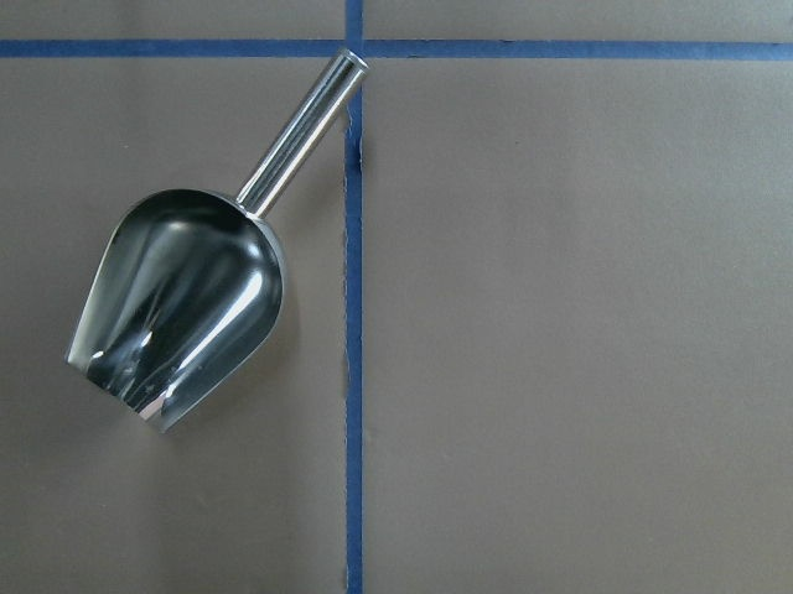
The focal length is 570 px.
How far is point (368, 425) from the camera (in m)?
0.350
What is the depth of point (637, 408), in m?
0.351
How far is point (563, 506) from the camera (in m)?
0.355
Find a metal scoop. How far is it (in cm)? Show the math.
Pixel: (186, 298)
Edges: (111, 394), (354, 54)
Apparent span = √((354 - 111)² + (394 - 54)²) = 418 px
Actual span ≈ 23.0 cm
Distance from the camera = focal length · actual span / apparent span = 570 · 23.0 / 418 = 31.4 cm
